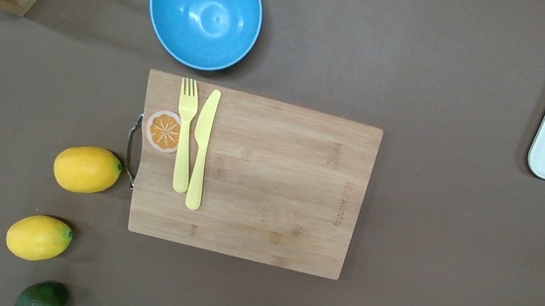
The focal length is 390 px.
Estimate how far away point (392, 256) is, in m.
0.598
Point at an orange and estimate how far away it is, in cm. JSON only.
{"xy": [163, 125], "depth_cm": 53.1}
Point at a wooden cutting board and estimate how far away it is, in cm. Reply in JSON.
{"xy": [288, 166], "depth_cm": 55.0}
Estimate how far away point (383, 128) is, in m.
0.547
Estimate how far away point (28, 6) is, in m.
0.496
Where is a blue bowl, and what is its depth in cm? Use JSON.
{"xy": [207, 13], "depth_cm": 49.6}
